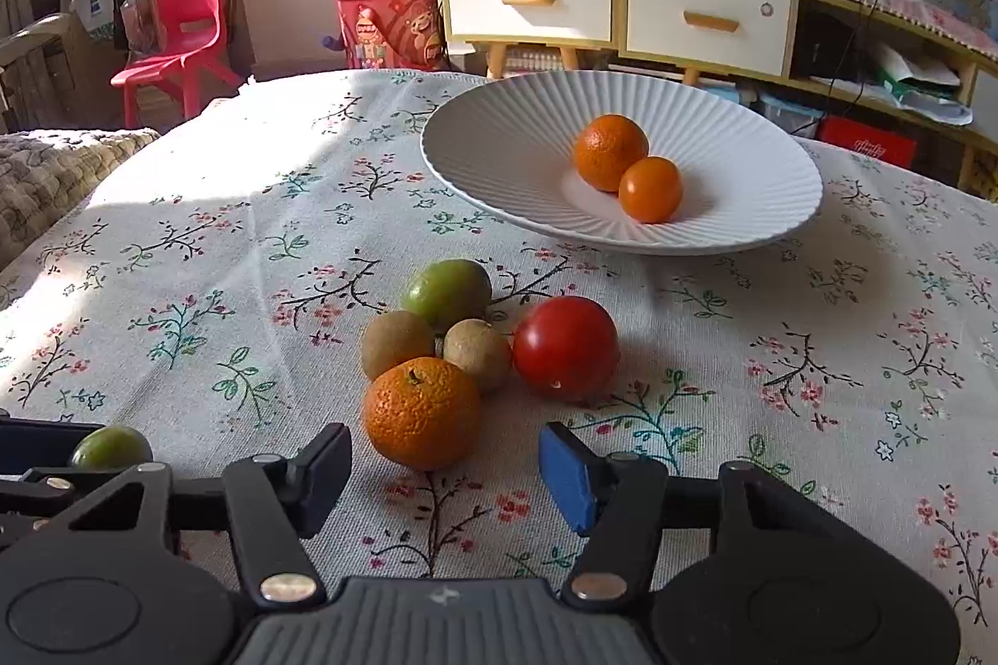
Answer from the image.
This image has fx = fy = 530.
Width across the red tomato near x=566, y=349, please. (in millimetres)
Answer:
35
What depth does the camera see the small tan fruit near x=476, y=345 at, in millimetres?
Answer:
175
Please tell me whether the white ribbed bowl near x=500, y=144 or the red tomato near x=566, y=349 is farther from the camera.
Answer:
white ribbed bowl
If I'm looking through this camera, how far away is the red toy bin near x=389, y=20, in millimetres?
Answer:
1101
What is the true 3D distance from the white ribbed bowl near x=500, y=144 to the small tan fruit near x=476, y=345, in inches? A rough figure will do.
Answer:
6
